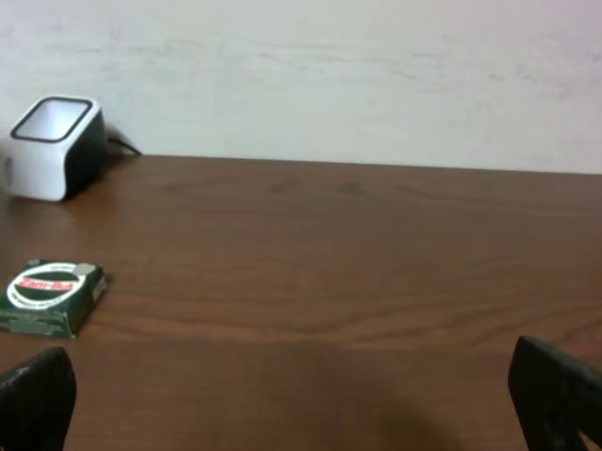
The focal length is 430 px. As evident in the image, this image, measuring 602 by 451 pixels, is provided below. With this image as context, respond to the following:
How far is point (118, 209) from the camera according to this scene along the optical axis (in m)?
0.472

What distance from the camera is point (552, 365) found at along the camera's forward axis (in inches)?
3.28

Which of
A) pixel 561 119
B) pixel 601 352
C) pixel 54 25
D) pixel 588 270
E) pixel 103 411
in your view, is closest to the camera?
pixel 103 411

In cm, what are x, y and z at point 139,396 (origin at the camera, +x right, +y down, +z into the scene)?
(-10.5, 11.1, 27.4)

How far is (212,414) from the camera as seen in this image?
0.877 feet

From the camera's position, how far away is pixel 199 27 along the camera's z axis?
525mm

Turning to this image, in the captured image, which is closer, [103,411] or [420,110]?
[103,411]

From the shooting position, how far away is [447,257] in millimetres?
437

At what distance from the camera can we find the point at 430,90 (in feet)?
1.893

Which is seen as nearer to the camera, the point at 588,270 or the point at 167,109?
the point at 588,270

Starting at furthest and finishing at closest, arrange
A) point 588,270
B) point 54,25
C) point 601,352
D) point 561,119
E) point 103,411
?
point 561,119 → point 54,25 → point 588,270 → point 601,352 → point 103,411

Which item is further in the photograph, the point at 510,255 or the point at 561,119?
the point at 561,119

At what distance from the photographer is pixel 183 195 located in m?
0.509

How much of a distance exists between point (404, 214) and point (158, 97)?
35.5 centimetres

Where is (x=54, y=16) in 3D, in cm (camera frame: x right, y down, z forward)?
(-30.3, -25.7, 51.0)

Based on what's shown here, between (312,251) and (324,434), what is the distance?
0.194 metres

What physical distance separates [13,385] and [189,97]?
0.541 m

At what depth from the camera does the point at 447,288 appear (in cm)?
39.3

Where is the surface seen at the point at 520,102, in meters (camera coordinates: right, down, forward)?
(0.296, -0.167, 0.591)

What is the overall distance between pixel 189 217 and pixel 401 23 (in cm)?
35.1

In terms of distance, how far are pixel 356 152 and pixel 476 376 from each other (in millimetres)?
376

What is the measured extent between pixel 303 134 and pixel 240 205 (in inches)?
6.41

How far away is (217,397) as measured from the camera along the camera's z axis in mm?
278
